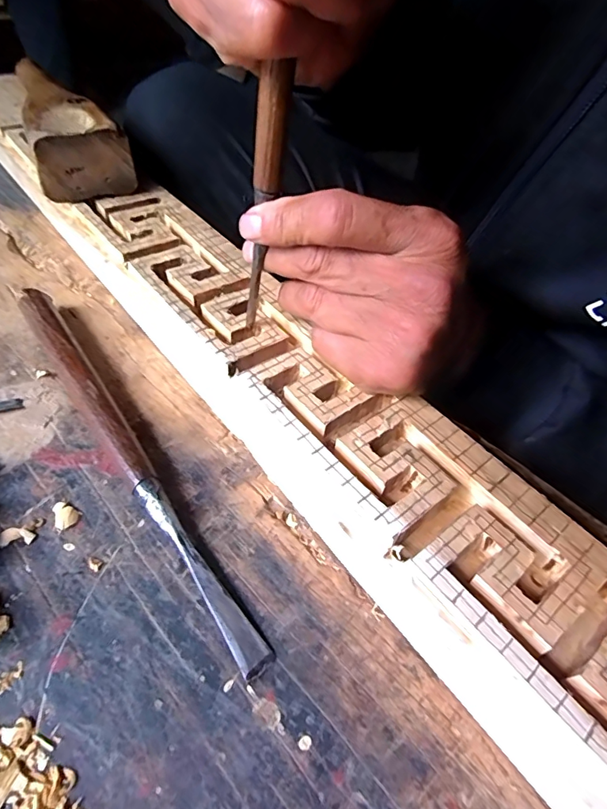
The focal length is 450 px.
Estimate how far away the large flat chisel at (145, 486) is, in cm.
22.7
